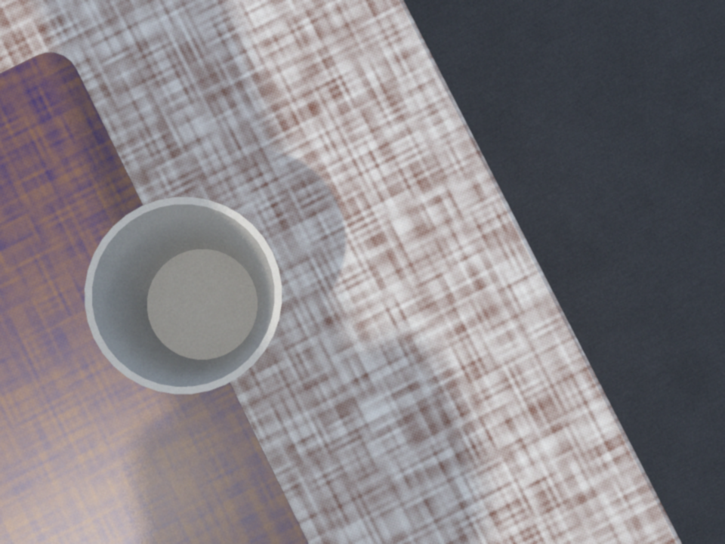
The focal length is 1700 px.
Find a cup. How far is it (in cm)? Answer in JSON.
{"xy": [183, 295], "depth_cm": 79.0}
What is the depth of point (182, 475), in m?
0.789
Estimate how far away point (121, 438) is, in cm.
79.0
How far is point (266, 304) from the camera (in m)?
0.745
